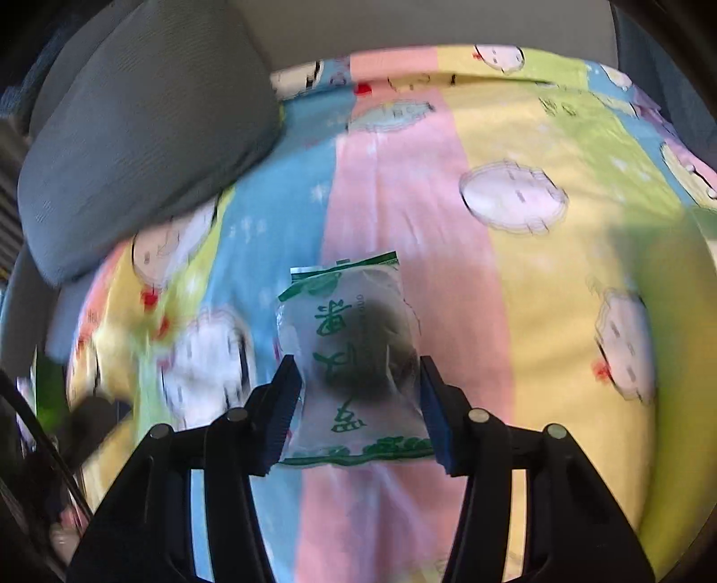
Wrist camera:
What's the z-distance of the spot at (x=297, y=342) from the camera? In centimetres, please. 11.5 cm
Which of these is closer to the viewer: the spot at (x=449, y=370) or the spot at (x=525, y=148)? the spot at (x=449, y=370)
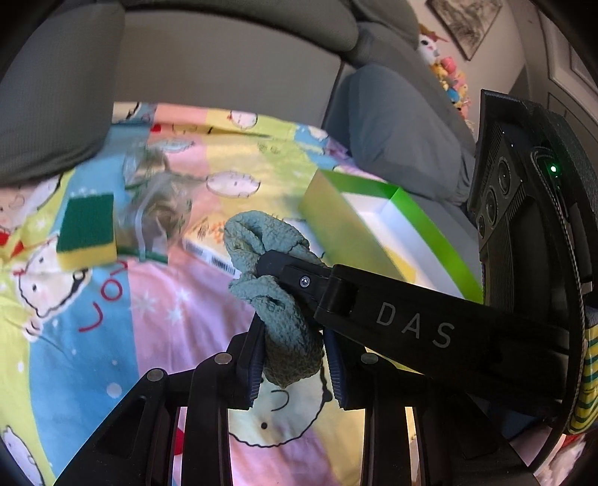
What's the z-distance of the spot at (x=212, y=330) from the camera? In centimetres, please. 17.7 cm
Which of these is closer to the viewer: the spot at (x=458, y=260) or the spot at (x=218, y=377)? the spot at (x=218, y=377)
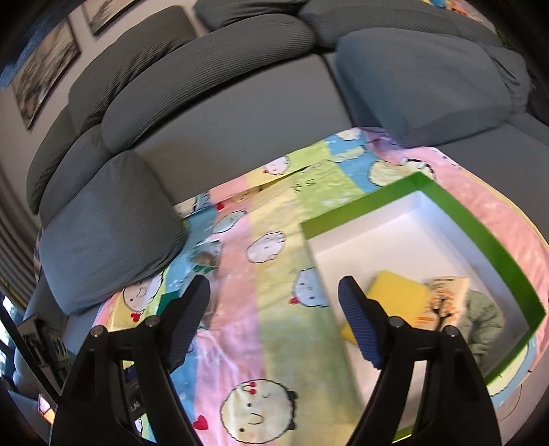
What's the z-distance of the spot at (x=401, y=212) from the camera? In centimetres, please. 29.1 cm
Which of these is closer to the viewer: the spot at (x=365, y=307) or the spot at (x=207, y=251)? the spot at (x=365, y=307)
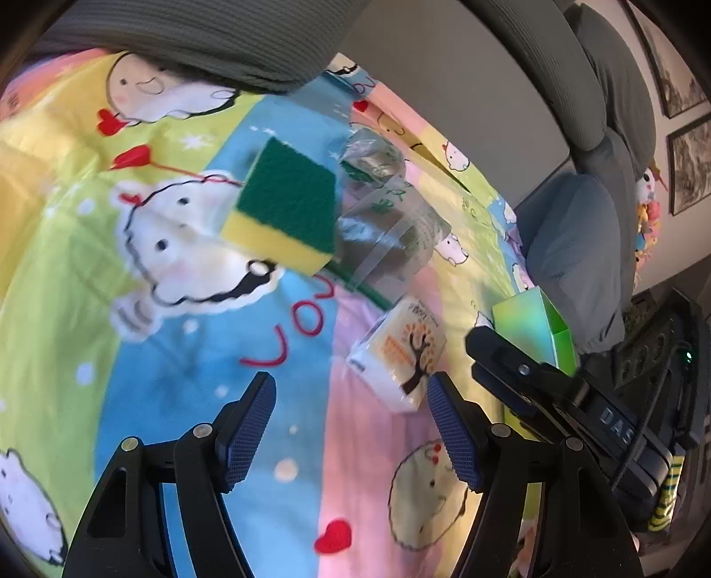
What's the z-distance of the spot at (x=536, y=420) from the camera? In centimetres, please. 15.2 cm
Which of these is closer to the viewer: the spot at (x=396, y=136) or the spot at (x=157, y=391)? the spot at (x=157, y=391)
